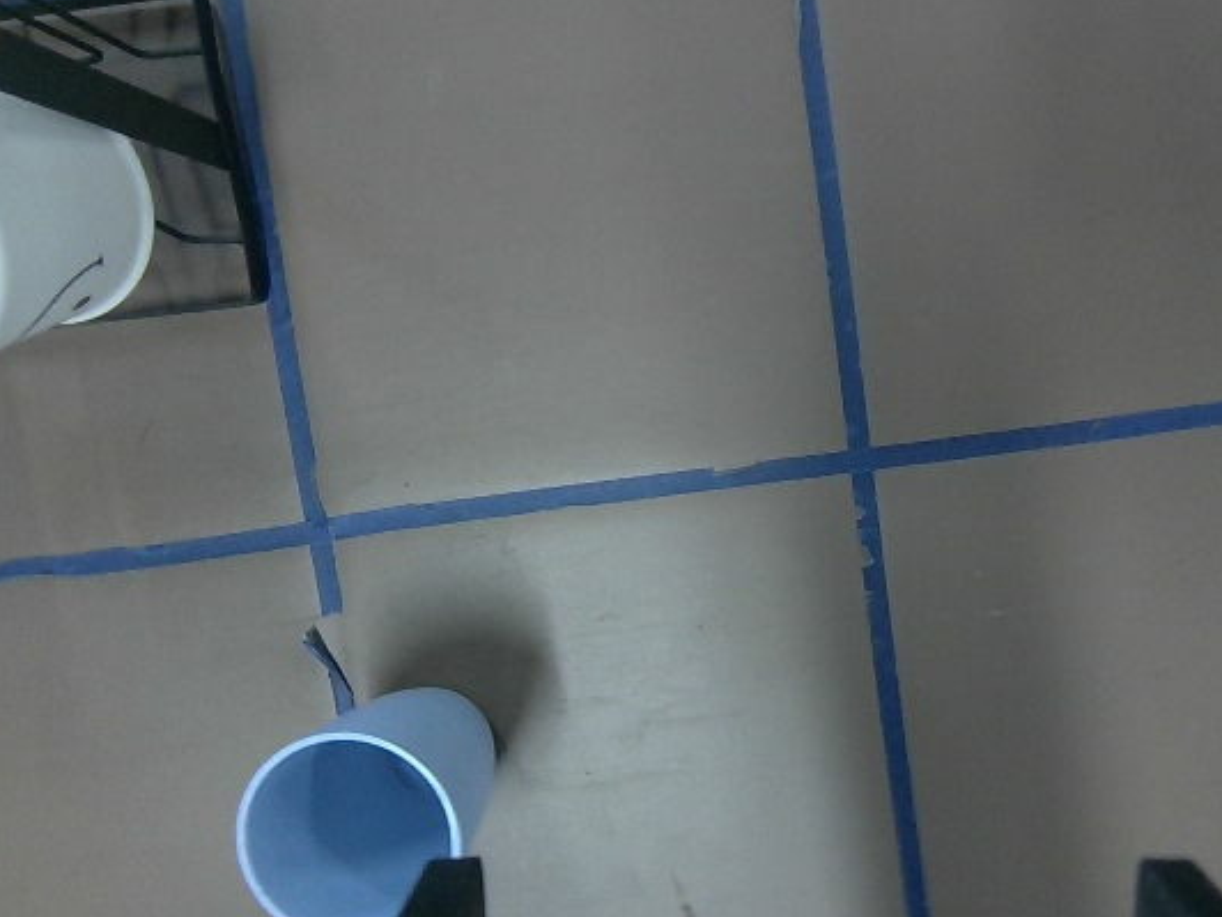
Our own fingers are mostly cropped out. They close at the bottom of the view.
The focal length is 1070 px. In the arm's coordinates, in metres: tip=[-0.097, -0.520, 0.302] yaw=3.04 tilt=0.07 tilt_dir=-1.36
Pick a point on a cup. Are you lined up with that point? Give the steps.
Cup: pixel (380, 794)
Going straight down, the gripper lands at: (770, 598)
Gap right in the picture ≈ -0.172 m
Gap up in the picture ≈ -0.082 m
Picture right, in the arm's axes = (cos(yaw), sin(yaw)) = (cos(3.04), sin(3.04)) = (-0.995, 0.101)
Picture up, in the arm's axes = (-sin(yaw), cos(yaw)) = (-0.101, -0.995)
Move = gap right · picture right + gap up · picture up = -0.172 · (-0.995, 0.101) + (-0.082) · (-0.101, -0.995) = (0.179, 0.064) m
New position = tip + move = (-0.097, -0.520) + (0.179, 0.064) = (0.082, -0.456) m
Distance to move = √(0.179² + 0.064²) = 0.190 m
Lined up (within 0.02 m)? 0.190 ≥ 0.02, so no
